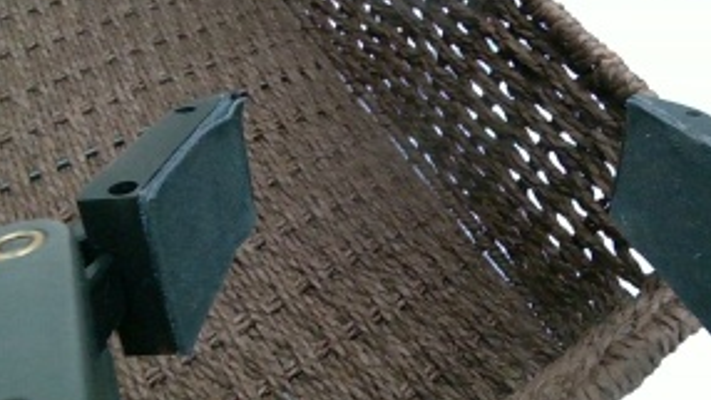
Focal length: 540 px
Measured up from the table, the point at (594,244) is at 66 millimeters.
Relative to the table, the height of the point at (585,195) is 79 millimeters.
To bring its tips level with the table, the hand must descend 128 millimeters.
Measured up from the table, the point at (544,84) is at 98 millimeters.
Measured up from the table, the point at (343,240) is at 0 millimeters.
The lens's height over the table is 215 millimeters.
